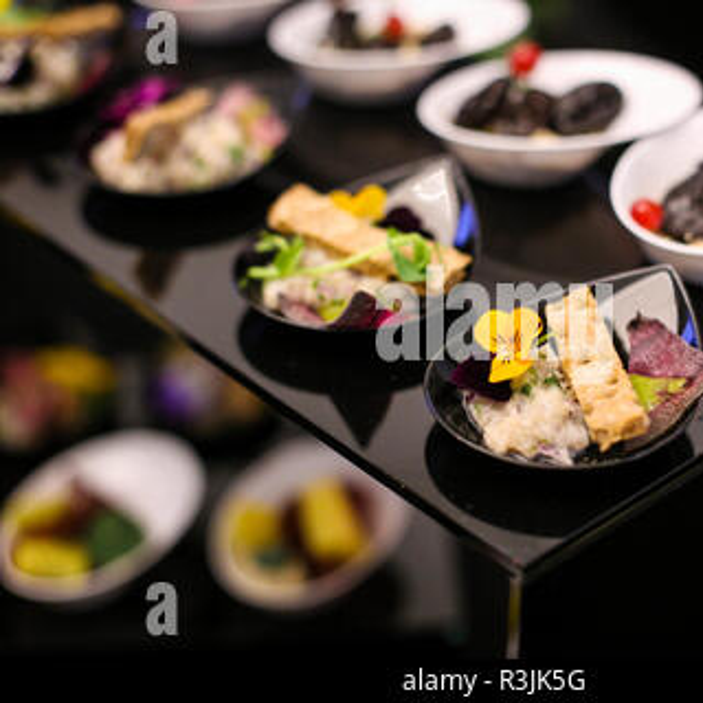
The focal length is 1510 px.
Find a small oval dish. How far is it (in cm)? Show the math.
Location: (576, 374)
Opposite edges: (433, 414), (699, 341)
Size in the image = sqrt((699 - 433)**2 + (414 - 341)**2) = 276 px
Real size ~ 9.0 cm
Distance = focal length * real size / size in the image = 1510 * 9.0 / 276 = 49.2 cm
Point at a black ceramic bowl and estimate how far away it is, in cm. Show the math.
Location: (625, 308)
Opposite edges: (455, 438), (690, 308)
Size in the image = sqrt((690 - 455)**2 + (438 - 308)**2) = 269 px
Real size ~ 9.1 cm
Distance = focal length * real size / size in the image = 1510 * 9.1 / 269 = 51.1 cm
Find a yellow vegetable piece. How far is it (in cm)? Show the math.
Location: (330, 523)
Opposite edges: (315, 482), (341, 561)
Size in the image = sqrt((341 - 315)**2 + (561 - 482)**2) = 83 px
Real size ~ 4.2 cm
Distance = focal length * real size / size in the image = 1510 * 4.2 / 83 = 76.4 cm
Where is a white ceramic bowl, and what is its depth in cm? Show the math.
Location: (561, 75)
Opposite edges: (429, 130), (701, 88)
Size in the image = sqrt((701 - 429)**2 + (130 - 88)**2) = 275 px
Real size ~ 11.5 cm
Distance = focal length * real size / size in the image = 1510 * 11.5 / 275 = 63.1 cm
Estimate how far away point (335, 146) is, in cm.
67.0
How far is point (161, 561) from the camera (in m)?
0.760
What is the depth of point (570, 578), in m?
0.482
